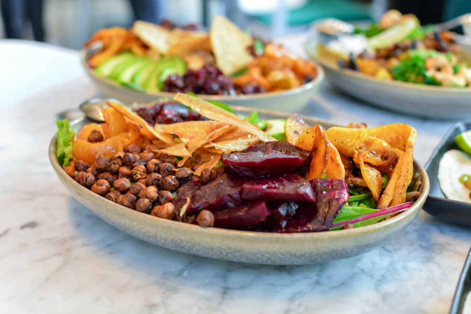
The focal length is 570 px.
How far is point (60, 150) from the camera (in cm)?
40.0
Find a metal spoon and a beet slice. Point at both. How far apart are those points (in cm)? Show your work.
Metal spoon: pixel (96, 108), depth ≈ 45.1 cm
Beet slice: pixel (267, 160), depth ≈ 33.3 cm
Gap across the image ≈ 13.5 cm
Depth gap = 45.1 − 33.3 = 11.8 cm
Straight-line distance = √(gap across the image² + depth gap²) = √(13.5² + 11.8²) = 17.9 cm
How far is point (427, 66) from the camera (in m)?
0.585
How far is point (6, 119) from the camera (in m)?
0.542
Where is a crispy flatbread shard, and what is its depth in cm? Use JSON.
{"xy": [220, 115], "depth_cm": 39.1}
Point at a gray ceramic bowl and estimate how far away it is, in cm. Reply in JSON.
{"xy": [237, 238], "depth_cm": 31.2}
